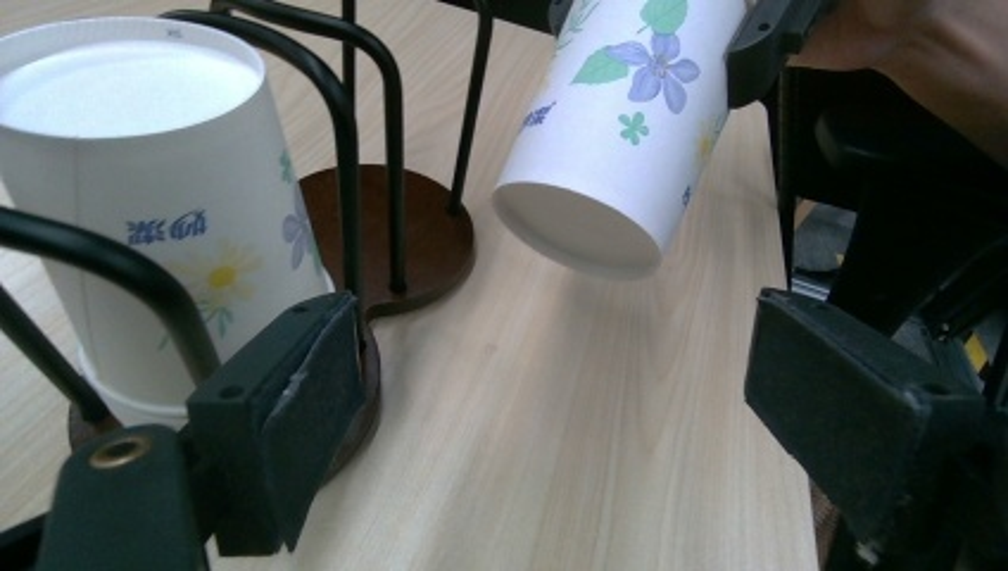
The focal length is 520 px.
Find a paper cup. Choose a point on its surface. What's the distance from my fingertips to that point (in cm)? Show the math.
Where the fingertips would meet: at (551, 315), depth ~ 11.2 cm
Paper cup: at (628, 113), depth ~ 13.1 cm
Ahead = object depth - fingertip depth = 13.1 - 11.2 = 1.9 cm
Right of the fingertips ~ 2.2 cm
Down from the fingertips ~ -5.0 cm
Straight-line distance = sqrt(ahead**2 + right**2 + down**2) = sqrt(1.9**2 + 2.2**2 + (-5.0)**2) = 5.8 cm
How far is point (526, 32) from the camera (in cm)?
50.8
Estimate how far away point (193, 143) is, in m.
0.098
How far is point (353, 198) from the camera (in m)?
0.159
